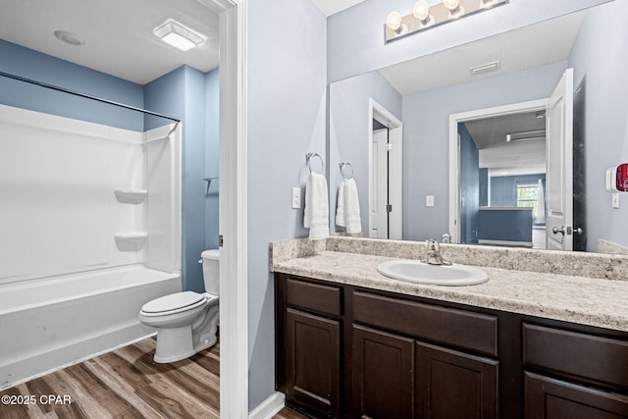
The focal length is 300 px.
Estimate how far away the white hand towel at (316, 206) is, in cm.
174.6
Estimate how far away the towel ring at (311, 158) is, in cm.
188.1
